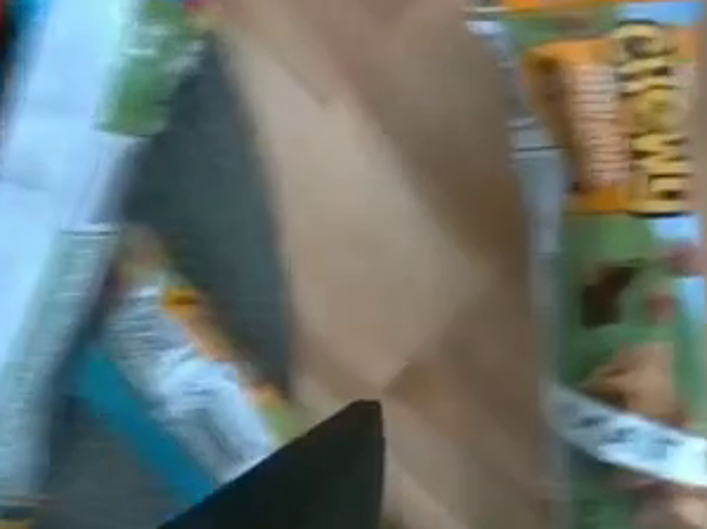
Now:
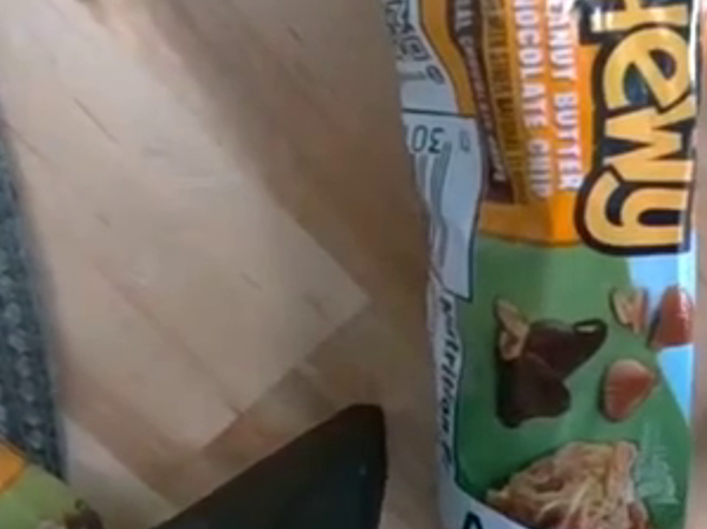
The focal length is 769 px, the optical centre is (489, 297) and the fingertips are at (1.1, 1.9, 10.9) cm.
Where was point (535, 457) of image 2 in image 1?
[605, 353]
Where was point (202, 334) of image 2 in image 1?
[384, 312]
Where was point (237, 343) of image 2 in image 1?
[407, 318]
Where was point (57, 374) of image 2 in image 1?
[294, 337]
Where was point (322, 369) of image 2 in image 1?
[460, 332]
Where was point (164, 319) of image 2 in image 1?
[363, 304]
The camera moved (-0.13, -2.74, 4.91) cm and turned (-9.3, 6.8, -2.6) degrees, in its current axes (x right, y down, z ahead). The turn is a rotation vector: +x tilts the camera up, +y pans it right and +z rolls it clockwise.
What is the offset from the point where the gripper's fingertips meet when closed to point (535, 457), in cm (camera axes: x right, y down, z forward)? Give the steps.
Same point in image 1: (605, 353)
Lens distortion: small
With the camera's turn undone = (605, 353) rotated by (9.3, -6.8, 2.6) degrees = (513, 231)
Parallax in y = 231 − 457 = -226 px
Pixels from centre = 231 − 297 = -66 px
Depth = (focal length × move down − pixels from centre × move ahead) / parallax = (769 × (-2.74) − (-66) × 4.91) / (-226) = (-2107.06 − (-324.06)) / (-226) = -1783 / (-226) = 7.9 cm
Right of the camera = (x − centre x) × depth / focal length = (535 − 489) × 7.9 / 769 = 0.5 cm
Down from the camera = (y − centre y) × depth / focal length = (457 − 297) × 7.9 / 769 = 1.6 cm
Offset = (right, down, depth) − fingertips = (0.5, 1.6, 7.9) − (1.1, 1.9, 10.9) = (-0.6, -0.3, -3.0) cm
Between the fingers? maybe
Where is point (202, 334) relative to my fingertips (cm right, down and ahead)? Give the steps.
Same point in image 1: (384, 312)
Lens distortion: small
With the camera's turn undone = (384, 312) rotated by (9.3, -6.8, 2.6) degrees = (290, 178)
Parallax in y = 178 − 334 = -156 px
Pixels from centre = 178 − 297 = -119 px
Depth = (focal length × move down − pixels from centre × move ahead) / parallax = (769 × (-2.74) − (-119) × 4.91) / (-156) = (-2107.06 − (-584.29)) / (-156) = -1522.77 / (-156) = 9.8 cm
Right of the camera = (x − centre x) × depth / focal length = (202 − 489) × 9.8 / 769 = -3.7 cm
Down from the camera = (y − centre y) × depth / focal length = (334 − 297) × 9.8 / 769 = 0.5 cm
Offset = (right, down, depth) − fingertips = (-3.7, 0.5, 9.8) − (1.1, 1.9, 10.9) = (-4.8, -1.4, -1.1) cm
Between the fingers? maybe
